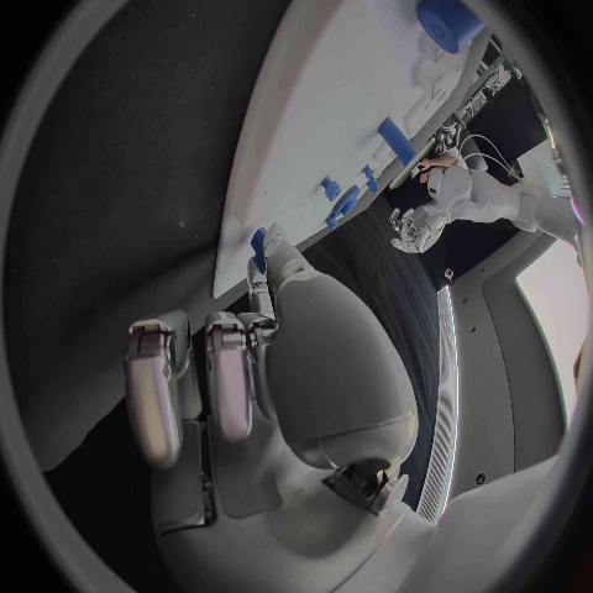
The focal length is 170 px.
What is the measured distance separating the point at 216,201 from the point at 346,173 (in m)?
0.143

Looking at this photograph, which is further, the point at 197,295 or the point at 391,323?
the point at 391,323

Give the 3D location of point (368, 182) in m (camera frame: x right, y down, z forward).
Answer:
(0.162, -0.195, 0.302)

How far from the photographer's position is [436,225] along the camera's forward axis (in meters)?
0.293

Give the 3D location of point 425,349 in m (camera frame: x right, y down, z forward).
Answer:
(1.370, 0.438, 1.362)

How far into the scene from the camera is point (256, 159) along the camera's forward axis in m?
0.069

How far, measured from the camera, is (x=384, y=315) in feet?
3.478

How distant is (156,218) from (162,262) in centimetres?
3.2

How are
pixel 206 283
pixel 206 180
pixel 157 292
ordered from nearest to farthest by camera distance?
pixel 206 180, pixel 157 292, pixel 206 283

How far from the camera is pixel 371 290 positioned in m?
1.058

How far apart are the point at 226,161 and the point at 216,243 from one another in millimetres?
62

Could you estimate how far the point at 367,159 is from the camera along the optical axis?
194 millimetres

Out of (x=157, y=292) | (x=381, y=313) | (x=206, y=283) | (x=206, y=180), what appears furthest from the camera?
(x=381, y=313)

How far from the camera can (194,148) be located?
0.181ft

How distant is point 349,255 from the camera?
3.406ft

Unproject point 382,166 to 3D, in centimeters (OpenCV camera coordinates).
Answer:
(18.9, -22.0, 28.1)

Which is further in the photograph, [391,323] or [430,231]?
[391,323]

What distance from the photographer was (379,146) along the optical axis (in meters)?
0.180

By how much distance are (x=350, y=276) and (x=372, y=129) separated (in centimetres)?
91.3

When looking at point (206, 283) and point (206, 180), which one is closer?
point (206, 180)

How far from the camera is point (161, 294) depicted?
10.7 centimetres

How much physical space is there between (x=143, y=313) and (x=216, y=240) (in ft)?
0.254

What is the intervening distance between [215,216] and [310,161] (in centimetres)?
6.8
